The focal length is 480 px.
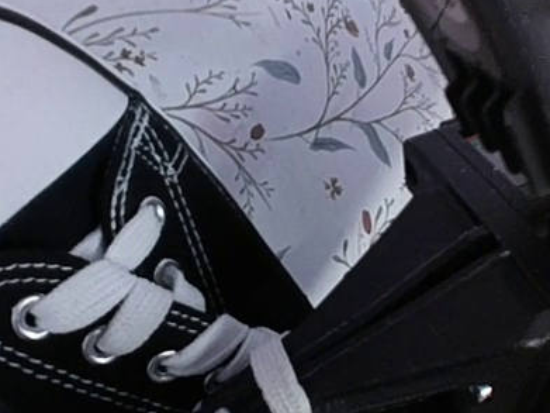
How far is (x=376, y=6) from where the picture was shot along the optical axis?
0.27 meters

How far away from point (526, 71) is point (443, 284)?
5.3cm

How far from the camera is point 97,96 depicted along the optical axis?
103 millimetres

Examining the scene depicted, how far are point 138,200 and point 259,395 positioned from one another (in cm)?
5.2

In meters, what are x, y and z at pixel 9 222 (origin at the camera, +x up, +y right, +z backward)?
(-0.003, -0.049, -0.080)

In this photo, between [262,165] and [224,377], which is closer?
[224,377]

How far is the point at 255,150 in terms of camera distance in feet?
0.59

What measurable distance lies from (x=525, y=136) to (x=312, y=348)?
0.207 ft

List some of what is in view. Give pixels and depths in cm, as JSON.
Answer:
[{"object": "black canvas sneaker", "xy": [47, 254], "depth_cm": 8.3}, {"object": "flowered table cloth", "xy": [272, 11], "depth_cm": 20.4}]

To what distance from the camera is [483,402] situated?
0.09 meters

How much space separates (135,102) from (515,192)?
3.67 inches

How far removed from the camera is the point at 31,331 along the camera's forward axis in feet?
0.26

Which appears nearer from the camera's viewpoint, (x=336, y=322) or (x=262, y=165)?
(x=336, y=322)

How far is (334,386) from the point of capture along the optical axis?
0.303 ft

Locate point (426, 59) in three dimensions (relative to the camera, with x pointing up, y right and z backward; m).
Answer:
(0.099, 0.103, -0.305)

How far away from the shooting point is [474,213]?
0.327 ft

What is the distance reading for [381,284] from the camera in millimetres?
100
